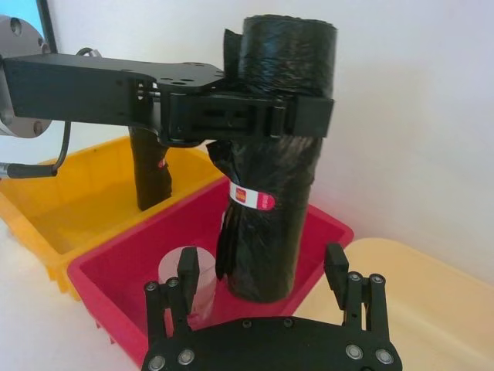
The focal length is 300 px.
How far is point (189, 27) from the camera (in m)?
0.452
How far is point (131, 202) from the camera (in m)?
0.456
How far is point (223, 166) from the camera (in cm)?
17.4
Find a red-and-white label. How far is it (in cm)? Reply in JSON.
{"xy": [252, 197], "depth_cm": 16.8}
